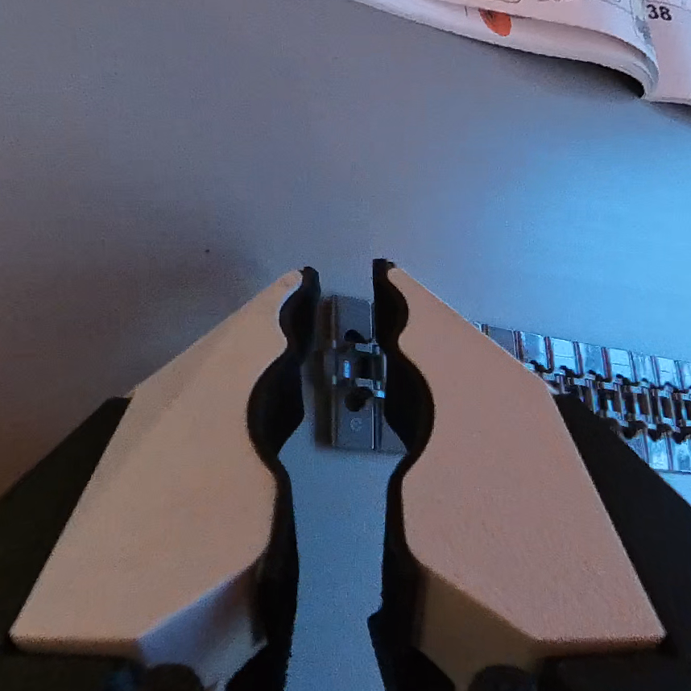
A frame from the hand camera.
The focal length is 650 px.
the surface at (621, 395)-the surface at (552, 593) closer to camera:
the surface at (552, 593)
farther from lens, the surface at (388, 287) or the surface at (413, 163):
the surface at (413, 163)
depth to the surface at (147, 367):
0.140 m
